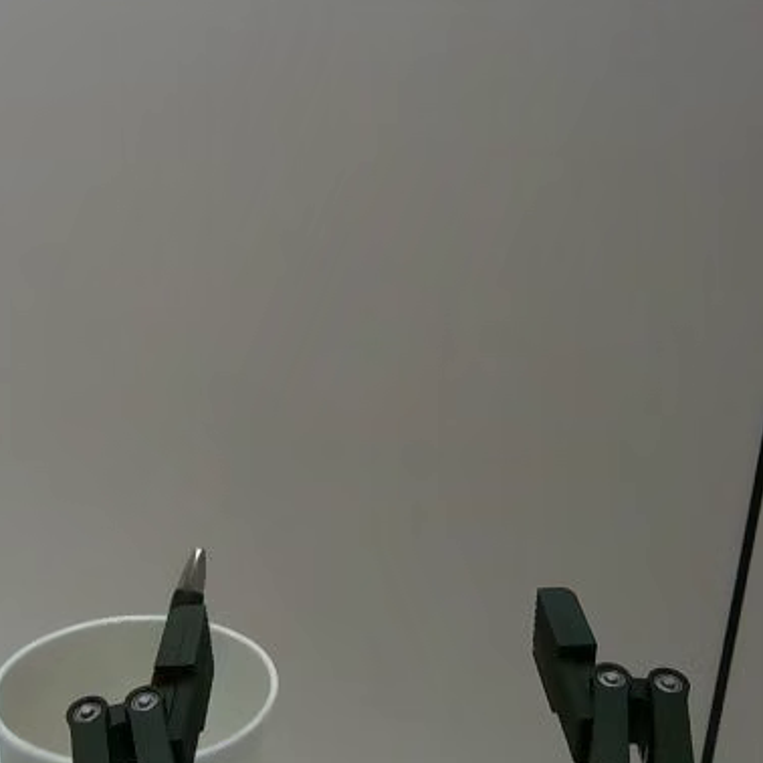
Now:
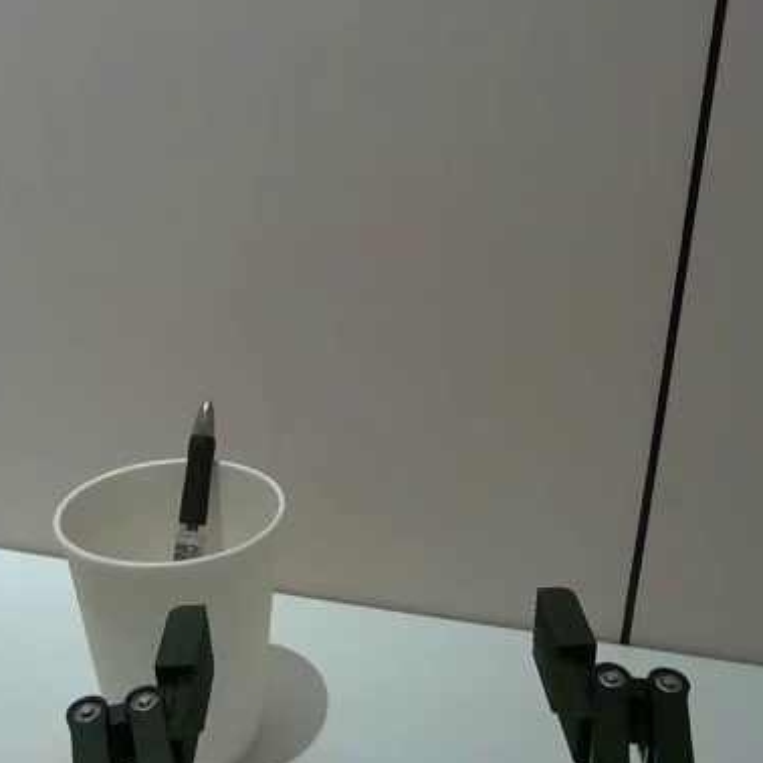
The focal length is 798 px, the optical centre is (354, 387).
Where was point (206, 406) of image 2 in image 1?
[199, 553]
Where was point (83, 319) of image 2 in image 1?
[78, 442]
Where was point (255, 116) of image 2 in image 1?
[288, 237]
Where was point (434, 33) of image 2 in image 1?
[490, 163]
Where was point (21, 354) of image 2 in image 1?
[6, 473]
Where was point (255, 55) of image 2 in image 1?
[294, 174]
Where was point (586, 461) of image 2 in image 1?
[640, 659]
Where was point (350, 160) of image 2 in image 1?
[387, 292]
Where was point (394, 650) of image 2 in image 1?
out of view
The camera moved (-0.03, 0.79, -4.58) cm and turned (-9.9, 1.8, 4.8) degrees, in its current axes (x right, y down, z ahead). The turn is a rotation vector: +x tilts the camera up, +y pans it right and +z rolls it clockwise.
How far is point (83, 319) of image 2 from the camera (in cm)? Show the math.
Same point in image 1: (78, 442)
Lens distortion: small
With the camera's turn undone = (78, 442) rotated by (9.9, -1.8, -4.8) degrees = (49, 328)
Parallax in x = 49 − 83 = -34 px
Pixels from centre = 49 − 354 = -305 px
Depth = (focal length × move right − pixels from centre × move ahead) / parallax = (798 × (-0.03) − (-305) × (-4.58)) / (-34) = (-23.94 − 1396.9) / (-34) = -1420.84 / (-34) = 41.8 cm
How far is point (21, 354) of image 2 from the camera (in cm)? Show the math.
Same point in image 1: (6, 473)
Lens distortion: small
With the camera's turn undone = (6, 473) rotated by (9.9, -1.8, -4.8) degrees = (-19, 365)
Parallax in x = -19 − 21 = -40 px
Pixels from centre = -19 − 354 = -373 px
Depth = (focal length × move right − pixels from centre × move ahead) / parallax = (798 × (-0.03) − (-373) × (-4.58)) / (-40) = (-23.94 − 1708.34) / (-40) = -1732.28 / (-40) = 43.3 cm
